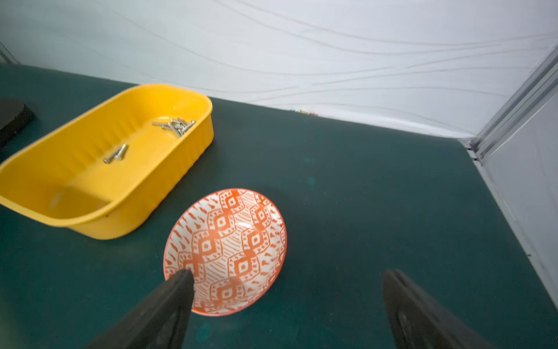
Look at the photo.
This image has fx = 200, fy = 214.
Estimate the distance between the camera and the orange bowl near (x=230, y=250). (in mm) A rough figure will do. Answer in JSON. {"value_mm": 238}
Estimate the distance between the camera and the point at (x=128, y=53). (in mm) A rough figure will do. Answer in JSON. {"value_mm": 473}
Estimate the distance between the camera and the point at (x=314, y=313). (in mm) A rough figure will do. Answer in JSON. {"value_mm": 211}
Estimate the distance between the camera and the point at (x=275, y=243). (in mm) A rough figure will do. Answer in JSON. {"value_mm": 219}
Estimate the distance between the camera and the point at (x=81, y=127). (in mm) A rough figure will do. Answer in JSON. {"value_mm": 303}
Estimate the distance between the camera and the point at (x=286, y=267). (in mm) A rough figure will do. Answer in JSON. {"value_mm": 240}
